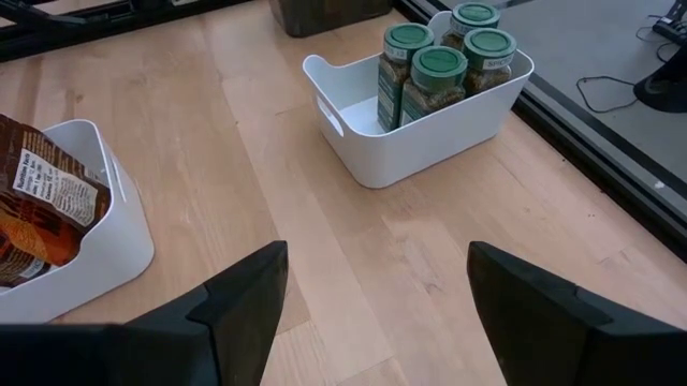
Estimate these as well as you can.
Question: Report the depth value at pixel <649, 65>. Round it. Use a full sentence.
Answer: The scene depth at pixel <649, 65> is 71 inches.

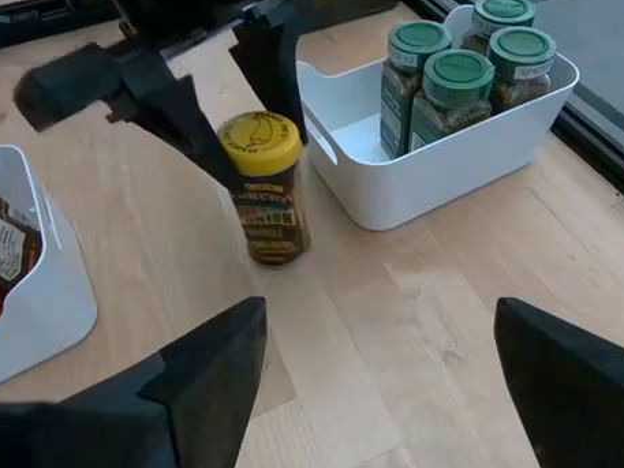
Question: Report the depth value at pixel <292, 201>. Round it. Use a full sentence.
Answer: The scene depth at pixel <292, 201> is 11 inches.

